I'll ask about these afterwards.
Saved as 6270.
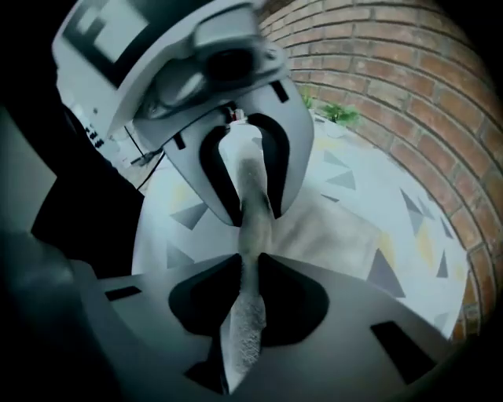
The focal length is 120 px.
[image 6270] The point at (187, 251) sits 0.132 m from the camera.
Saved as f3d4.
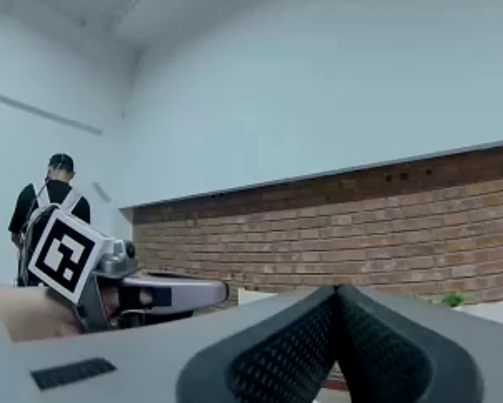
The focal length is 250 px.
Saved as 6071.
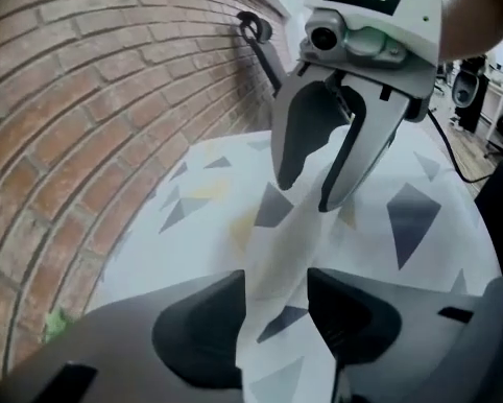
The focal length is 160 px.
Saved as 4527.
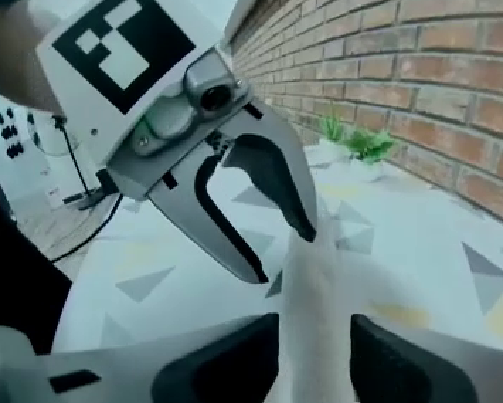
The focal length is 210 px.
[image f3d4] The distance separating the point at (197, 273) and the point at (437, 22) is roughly 2.097 m.
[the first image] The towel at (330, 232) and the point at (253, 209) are 0.098 m apart.
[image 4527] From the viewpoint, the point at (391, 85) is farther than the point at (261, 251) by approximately 0.101 m.
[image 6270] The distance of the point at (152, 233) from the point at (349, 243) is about 0.277 m.
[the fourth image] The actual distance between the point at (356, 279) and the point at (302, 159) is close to 0.132 m.
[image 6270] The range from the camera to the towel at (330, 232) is 0.126 m.
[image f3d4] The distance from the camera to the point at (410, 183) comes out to 0.974 m.
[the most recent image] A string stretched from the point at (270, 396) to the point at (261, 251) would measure 0.156 m.
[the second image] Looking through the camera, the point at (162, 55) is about 2.324 m away.
